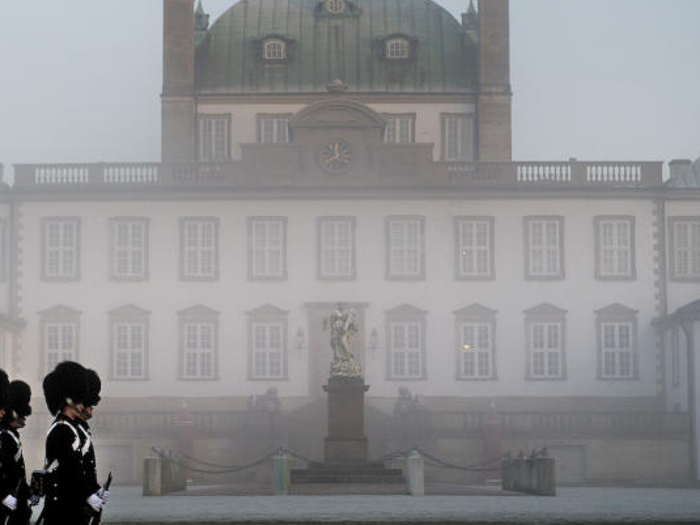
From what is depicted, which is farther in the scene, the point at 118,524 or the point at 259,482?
the point at 259,482

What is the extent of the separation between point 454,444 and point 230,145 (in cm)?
1800

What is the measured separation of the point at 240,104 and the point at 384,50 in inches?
239

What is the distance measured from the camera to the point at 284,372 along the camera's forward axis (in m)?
54.1

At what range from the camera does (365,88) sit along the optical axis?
205 feet

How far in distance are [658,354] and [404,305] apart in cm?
860

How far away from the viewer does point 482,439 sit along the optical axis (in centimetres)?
4891

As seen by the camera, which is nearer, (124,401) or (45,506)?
(45,506)

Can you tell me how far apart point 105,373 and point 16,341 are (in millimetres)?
3212

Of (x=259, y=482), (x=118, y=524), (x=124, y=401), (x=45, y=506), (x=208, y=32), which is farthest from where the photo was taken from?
(x=208, y=32)

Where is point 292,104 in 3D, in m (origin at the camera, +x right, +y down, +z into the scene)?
(-2.20, -6.05, 61.93)

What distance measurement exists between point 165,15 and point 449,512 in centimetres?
3832

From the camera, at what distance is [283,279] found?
5476 centimetres

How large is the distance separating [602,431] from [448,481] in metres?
7.05

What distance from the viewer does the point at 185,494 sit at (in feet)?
122

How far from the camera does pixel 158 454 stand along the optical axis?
122ft

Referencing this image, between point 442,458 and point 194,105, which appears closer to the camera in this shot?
point 442,458

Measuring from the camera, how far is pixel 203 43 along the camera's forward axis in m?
63.9

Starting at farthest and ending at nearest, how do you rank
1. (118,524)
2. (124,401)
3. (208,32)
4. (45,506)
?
(208,32), (124,401), (118,524), (45,506)

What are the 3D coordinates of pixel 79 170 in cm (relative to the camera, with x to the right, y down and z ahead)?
(-941, -318, 5612)

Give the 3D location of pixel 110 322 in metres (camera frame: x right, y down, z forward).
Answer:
(-8.08, 2.03, 54.67)

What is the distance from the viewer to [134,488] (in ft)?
140

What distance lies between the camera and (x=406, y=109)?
6245 centimetres
